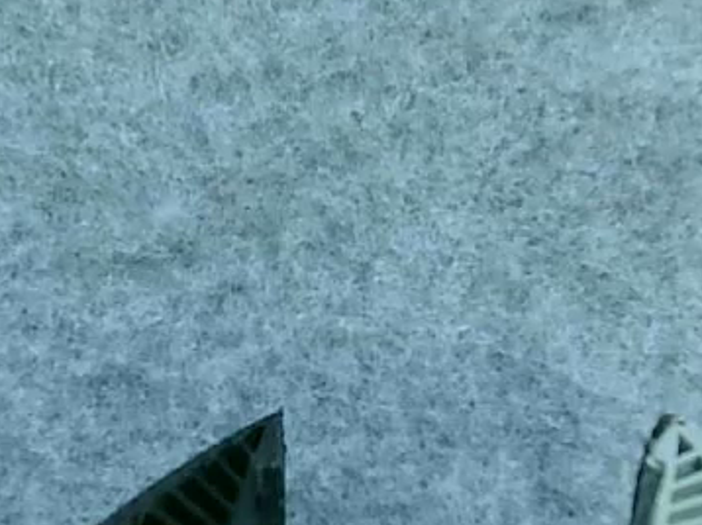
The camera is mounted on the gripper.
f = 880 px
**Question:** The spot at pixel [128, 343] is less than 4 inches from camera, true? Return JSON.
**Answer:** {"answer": false}

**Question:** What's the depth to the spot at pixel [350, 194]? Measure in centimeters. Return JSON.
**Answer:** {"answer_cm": 13.7}

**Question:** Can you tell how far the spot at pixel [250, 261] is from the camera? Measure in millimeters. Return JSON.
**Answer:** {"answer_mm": 136}

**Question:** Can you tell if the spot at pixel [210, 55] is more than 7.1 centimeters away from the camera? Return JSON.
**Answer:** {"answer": true}

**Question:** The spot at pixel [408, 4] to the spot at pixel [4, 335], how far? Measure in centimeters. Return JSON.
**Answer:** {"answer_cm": 8.0}

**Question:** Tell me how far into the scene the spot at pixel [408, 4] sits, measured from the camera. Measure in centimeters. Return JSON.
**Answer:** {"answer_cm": 14.1}

